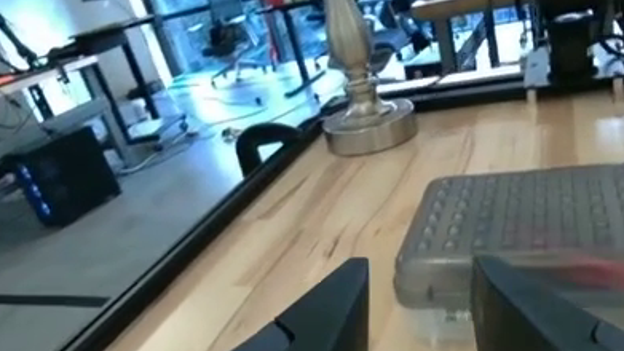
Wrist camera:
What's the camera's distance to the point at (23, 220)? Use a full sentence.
The point at (23, 220) lies at roughly 3.59 m from the camera.
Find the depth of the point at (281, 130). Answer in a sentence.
The distance from the camera to the point at (281, 130) comes out to 0.75 m.
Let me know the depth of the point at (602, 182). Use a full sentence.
In this image, the depth of the point at (602, 182) is roughly 0.32 m.
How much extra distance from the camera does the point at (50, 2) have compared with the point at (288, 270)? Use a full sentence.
Compared with the point at (288, 270), the point at (50, 2) is farther from the lens by 4.21 m.
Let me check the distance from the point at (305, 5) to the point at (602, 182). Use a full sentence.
Taking depth into account, the point at (305, 5) and the point at (602, 182) are 4.21 m apart.
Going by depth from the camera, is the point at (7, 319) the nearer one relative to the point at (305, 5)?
yes
